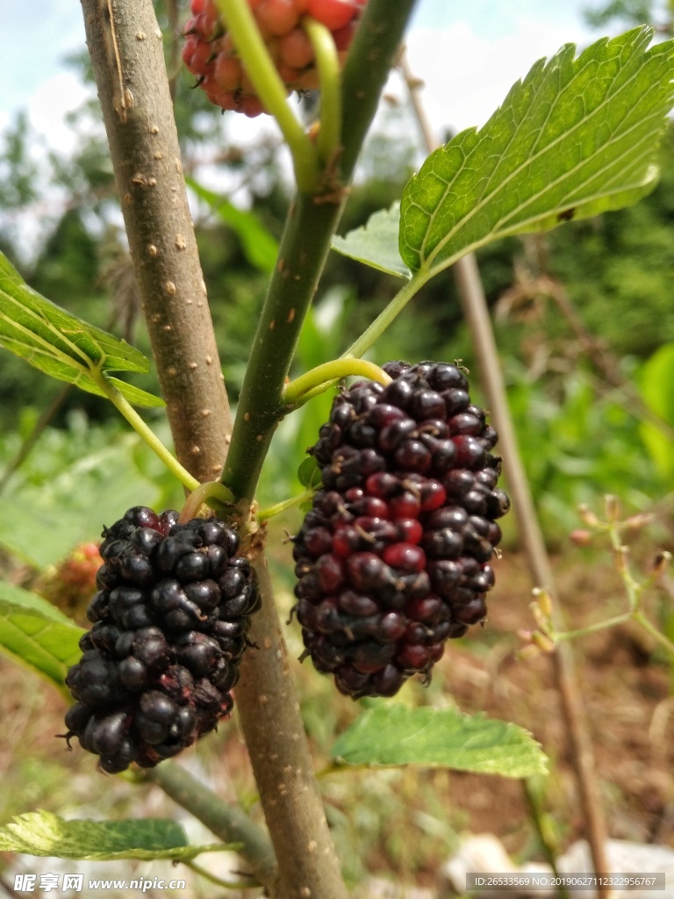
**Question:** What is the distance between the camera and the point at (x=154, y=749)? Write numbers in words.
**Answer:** Three inches

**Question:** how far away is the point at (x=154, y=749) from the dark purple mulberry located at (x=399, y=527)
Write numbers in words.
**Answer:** One inch

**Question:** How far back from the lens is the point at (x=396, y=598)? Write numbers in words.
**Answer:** Three inches

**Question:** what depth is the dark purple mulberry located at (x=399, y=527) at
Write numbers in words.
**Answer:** Three inches

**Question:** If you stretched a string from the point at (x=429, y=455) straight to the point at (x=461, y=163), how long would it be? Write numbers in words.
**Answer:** One inch

